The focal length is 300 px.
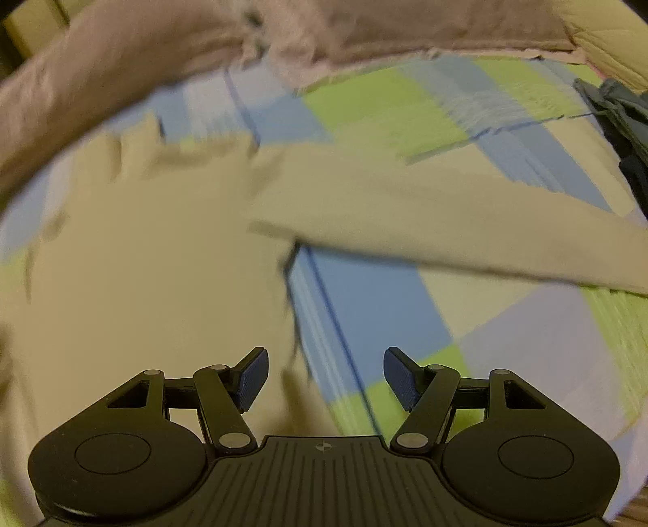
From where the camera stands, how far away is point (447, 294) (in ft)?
0.69

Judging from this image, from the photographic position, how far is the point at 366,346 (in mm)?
199

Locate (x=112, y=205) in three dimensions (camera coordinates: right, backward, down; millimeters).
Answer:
(-243, -284, -88)

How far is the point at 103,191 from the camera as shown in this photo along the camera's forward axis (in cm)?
29.4

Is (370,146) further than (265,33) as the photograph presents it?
No

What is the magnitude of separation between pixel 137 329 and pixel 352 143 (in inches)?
10.71

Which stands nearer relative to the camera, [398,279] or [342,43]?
[398,279]

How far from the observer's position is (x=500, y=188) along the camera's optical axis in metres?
0.25

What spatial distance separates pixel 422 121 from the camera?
0.29m

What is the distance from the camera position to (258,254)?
9.40 inches

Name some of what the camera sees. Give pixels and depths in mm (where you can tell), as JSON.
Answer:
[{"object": "dark grey-blue garment", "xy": [620, 110]}, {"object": "cotton bedsheet", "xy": [365, 292], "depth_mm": 217}]

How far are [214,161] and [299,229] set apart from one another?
14.3 centimetres

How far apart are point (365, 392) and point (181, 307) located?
0.528 feet

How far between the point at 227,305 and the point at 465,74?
446 mm

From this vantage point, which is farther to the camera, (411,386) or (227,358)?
(227,358)

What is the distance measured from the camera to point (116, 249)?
262mm

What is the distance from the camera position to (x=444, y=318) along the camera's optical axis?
0.664 feet

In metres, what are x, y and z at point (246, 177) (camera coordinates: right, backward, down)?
(-0.072, -0.275, -0.100)
